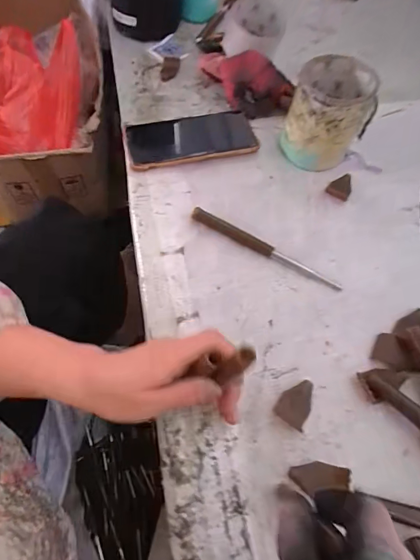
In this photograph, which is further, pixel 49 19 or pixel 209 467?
pixel 49 19

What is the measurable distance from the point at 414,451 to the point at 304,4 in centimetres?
72.1

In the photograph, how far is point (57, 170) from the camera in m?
0.605

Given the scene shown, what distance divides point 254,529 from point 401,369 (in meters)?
0.183

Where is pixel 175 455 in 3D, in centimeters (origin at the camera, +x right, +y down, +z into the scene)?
(-2.8, 14.0, 29.0)

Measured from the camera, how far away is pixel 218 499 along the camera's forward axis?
0.912 ft

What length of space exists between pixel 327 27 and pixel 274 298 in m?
0.551

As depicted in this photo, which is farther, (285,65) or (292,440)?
(285,65)

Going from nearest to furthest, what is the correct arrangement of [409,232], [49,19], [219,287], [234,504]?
[234,504] < [219,287] < [409,232] < [49,19]

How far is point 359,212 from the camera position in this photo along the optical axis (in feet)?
1.387

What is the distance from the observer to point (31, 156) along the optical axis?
56.3 cm

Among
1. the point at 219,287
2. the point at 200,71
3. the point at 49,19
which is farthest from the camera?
the point at 49,19

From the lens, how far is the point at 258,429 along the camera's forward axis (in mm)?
308

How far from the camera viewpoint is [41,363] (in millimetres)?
285

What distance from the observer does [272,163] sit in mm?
450

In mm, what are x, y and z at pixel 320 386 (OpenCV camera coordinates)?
(98, 95, 328)

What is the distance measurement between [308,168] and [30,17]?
2.634ft

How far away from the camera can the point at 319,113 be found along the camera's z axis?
0.387 meters

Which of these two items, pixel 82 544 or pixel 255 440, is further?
pixel 82 544

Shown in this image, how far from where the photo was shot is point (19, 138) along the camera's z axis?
62.3 cm

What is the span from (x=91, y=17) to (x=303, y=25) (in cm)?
42.3

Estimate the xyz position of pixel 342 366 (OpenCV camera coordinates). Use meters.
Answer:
(0.122, 0.079, 0.338)

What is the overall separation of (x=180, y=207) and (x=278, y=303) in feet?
0.513
